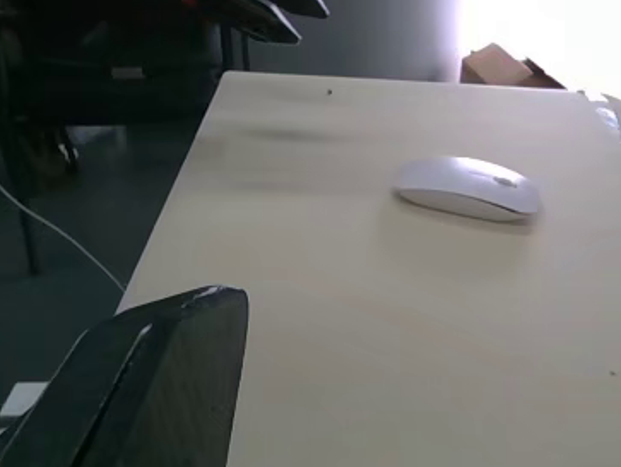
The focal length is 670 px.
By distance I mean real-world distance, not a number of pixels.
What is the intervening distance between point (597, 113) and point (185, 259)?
45.4 centimetres

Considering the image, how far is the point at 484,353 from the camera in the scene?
1.189 ft

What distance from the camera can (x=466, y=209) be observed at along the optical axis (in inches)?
19.04

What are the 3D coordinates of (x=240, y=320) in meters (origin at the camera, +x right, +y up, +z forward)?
(-0.010, -0.013, 0.104)

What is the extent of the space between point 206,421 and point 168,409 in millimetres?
13

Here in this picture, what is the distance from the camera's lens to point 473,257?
0.44 meters

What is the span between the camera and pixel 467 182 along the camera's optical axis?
491 mm

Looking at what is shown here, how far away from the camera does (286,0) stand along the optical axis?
554 millimetres

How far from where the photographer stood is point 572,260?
44.1cm

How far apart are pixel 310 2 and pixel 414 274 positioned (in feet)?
0.86

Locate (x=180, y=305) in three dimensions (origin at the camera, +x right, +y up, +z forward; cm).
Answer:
(-1.5, -0.9, 8.2)

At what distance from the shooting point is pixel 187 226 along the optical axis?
46.4cm

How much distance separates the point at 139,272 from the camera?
42.5 cm

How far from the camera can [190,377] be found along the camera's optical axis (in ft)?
0.26

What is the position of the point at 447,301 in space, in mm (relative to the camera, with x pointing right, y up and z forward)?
(83, -41, 401)
